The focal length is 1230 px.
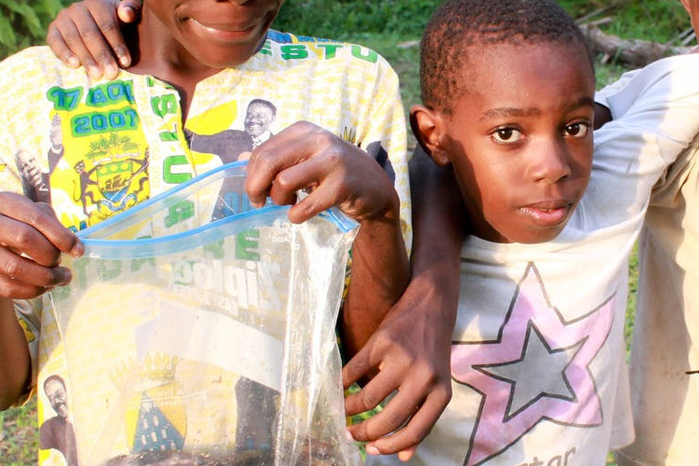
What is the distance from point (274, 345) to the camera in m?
1.30

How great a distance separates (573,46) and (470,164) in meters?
0.19

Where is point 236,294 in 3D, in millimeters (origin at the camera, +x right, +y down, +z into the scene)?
(-113, 62, 1282)

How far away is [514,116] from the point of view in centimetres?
148

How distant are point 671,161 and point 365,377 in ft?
1.81

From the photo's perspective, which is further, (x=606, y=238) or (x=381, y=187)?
(x=606, y=238)

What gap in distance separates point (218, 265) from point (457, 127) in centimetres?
42

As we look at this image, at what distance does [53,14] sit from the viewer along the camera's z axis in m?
6.26

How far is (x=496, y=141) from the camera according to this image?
150 cm

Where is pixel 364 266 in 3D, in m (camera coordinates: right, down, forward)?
(0.02, 0.04, 1.39)

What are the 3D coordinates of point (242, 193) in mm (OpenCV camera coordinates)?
(-107, -41, 1289)

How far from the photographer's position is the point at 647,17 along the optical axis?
27.3ft

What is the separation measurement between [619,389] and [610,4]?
7310mm

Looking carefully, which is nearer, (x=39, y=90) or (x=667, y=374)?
(x=39, y=90)

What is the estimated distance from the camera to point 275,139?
48.6 inches

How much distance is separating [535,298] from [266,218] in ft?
1.38

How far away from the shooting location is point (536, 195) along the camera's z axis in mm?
1472

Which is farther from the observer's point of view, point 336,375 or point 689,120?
point 689,120

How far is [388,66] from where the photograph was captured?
60.0 inches

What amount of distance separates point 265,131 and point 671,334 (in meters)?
0.69

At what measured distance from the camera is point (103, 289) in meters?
1.28
